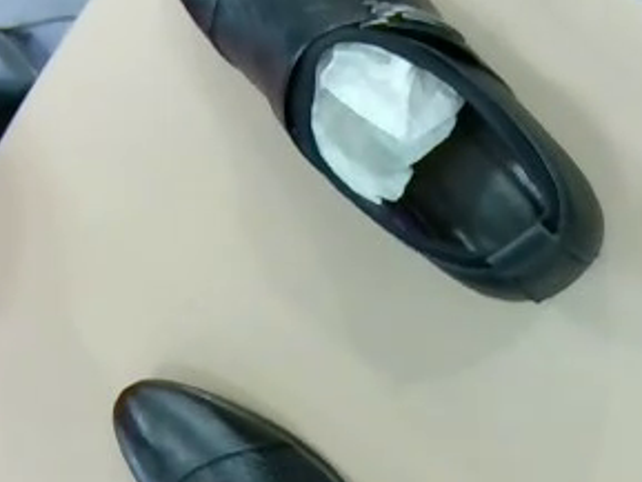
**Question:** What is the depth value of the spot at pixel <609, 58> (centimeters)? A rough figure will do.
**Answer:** 35 centimeters

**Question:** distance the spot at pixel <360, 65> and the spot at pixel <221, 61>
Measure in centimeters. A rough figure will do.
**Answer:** 15 centimeters

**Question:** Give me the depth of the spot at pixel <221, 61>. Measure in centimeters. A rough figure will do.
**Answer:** 43 centimeters

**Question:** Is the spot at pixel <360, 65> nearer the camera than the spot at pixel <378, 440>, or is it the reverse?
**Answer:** The spot at pixel <360, 65>

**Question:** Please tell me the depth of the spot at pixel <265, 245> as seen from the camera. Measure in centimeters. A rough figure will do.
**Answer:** 42 centimeters

